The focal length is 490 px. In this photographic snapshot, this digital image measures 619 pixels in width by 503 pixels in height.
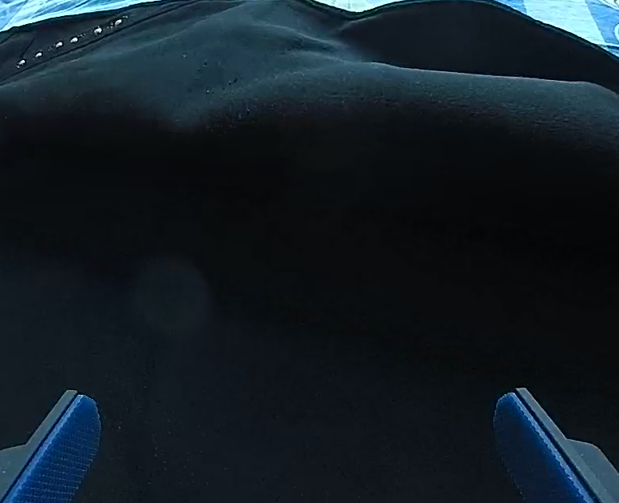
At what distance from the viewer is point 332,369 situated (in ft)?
0.448

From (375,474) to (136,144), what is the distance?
0.463 ft

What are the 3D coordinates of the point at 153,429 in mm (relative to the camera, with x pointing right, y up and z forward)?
(-47, -53, 134)

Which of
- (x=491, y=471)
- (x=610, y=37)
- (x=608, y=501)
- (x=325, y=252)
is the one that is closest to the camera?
(x=608, y=501)

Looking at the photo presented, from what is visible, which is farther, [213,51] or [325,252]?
[213,51]

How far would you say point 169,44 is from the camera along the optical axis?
0.670 ft

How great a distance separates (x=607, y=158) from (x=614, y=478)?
0.096 metres

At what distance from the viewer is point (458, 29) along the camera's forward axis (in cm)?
19.9

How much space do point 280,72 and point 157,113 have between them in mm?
51

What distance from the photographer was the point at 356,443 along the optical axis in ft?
0.407

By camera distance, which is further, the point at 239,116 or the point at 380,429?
the point at 239,116

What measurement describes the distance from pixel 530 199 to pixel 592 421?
68 mm

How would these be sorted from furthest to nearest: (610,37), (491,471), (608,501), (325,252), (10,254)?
(610,37), (10,254), (325,252), (491,471), (608,501)

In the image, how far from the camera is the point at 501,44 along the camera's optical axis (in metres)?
0.194

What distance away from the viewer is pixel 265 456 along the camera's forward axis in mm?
126

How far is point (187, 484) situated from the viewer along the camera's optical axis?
124 millimetres

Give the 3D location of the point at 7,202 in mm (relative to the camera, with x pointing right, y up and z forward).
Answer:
(-139, 23, 195)

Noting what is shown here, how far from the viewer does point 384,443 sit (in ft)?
0.403

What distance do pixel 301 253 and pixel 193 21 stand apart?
173 millimetres

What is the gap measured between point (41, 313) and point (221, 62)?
0.408 feet

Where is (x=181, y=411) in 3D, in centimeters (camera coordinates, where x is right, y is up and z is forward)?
(-3.8, -4.7, 13.6)

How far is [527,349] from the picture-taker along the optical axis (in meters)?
0.129

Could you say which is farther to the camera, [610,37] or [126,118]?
[610,37]
